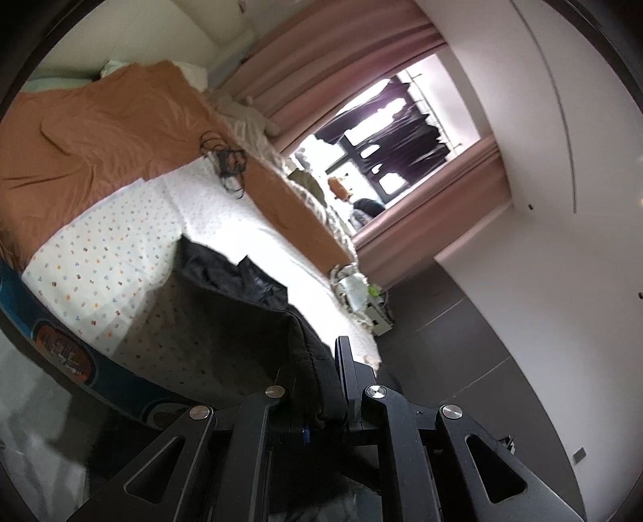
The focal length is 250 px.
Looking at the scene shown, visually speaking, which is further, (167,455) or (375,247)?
(375,247)

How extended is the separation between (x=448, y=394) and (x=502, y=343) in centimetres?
58.0

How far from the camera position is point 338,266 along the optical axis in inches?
56.21

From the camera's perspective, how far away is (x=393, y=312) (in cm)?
231.4

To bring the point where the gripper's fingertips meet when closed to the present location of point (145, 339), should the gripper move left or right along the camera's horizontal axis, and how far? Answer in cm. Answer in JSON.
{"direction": "left", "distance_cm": 26.0}

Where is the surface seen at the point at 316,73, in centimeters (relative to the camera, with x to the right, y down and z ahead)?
(-5.3, -147.1, 132.4)

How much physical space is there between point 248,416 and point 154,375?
32.5 cm

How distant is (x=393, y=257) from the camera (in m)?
2.268

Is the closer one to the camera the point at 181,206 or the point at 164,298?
the point at 164,298

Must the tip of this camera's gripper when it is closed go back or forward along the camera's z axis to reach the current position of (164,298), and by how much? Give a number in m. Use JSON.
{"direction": "forward", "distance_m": 0.222}

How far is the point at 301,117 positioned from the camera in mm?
1507

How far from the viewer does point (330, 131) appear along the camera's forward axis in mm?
1986

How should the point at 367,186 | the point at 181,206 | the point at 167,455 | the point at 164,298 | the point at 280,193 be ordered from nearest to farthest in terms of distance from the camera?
the point at 167,455 < the point at 164,298 < the point at 181,206 < the point at 280,193 < the point at 367,186

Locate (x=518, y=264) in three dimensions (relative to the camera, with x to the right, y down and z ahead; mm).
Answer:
(1796, -134, 1763)

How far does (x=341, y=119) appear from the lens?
192.8 centimetres

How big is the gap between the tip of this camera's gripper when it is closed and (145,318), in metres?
0.327

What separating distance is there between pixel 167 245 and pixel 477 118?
8.265 feet

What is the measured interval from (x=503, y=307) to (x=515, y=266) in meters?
0.455

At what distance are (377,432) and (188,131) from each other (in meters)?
1.018

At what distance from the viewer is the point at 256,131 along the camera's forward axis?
121.0 cm

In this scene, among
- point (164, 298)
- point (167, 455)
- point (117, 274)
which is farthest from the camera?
point (164, 298)

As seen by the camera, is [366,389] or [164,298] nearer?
[366,389]

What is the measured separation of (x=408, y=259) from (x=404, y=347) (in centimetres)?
85.8

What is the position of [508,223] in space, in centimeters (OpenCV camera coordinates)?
(196.7, -59.2, 205.2)

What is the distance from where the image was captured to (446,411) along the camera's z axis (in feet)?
0.210

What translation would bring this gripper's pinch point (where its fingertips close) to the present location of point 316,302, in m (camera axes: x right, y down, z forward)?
(-0.028, 0.061, 0.855)

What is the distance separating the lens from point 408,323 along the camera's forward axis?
213.1cm
